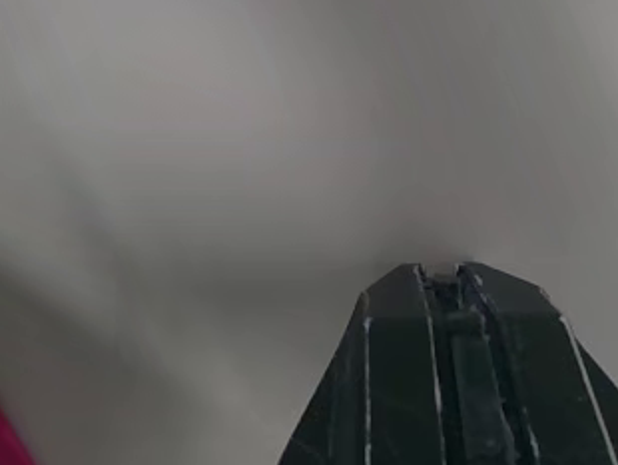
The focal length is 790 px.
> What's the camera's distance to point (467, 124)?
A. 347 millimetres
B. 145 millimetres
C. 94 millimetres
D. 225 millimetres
C.
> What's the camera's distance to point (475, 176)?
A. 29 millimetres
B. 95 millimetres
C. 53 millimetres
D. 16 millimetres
B.
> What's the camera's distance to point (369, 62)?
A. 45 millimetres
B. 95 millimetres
B.
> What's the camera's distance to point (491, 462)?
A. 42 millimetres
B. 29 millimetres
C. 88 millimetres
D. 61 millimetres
D.
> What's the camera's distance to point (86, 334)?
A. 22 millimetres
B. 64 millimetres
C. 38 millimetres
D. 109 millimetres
D.
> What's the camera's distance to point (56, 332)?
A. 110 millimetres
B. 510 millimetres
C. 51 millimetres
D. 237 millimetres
A.
